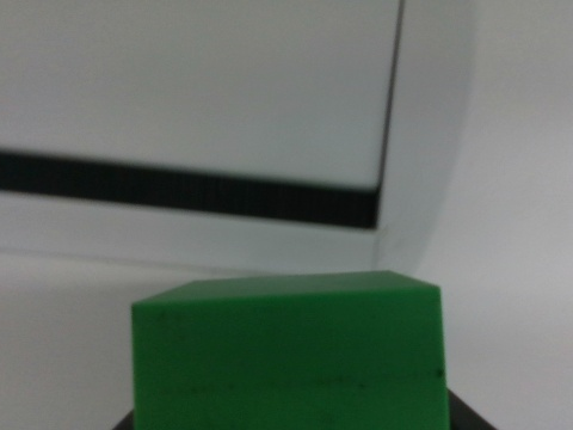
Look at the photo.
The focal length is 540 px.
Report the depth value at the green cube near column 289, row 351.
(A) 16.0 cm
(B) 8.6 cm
B
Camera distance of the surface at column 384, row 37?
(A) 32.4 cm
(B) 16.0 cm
B
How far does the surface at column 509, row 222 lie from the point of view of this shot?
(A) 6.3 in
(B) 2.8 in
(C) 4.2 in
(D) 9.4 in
A
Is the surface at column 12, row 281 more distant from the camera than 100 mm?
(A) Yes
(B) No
A
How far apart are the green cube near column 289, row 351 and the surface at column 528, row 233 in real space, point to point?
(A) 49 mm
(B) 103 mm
B
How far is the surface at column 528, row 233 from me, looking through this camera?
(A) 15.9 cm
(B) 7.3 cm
A
